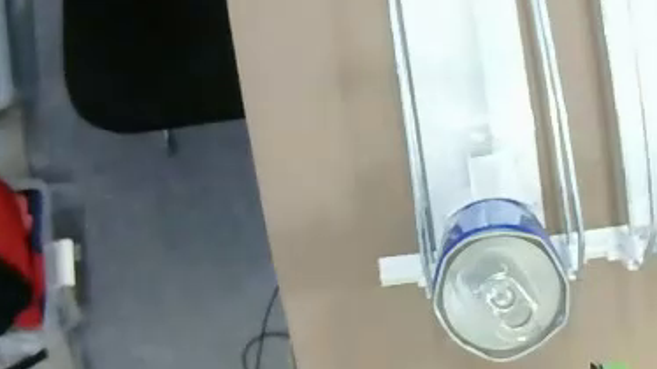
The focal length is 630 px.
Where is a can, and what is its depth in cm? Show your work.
Position in the image: (501, 287)
Opposite edges: (434, 310), (556, 249)
Size in the image = √((556 - 434)² + (310 - 249)²) = 136 px
Real size ≈ 5.1 cm
Depth = focal length × real size / size in the image = 630 × 5.1 / 136 = 23.6 cm
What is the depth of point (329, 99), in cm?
36.8
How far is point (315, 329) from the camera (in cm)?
39.2
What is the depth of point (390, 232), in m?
0.377
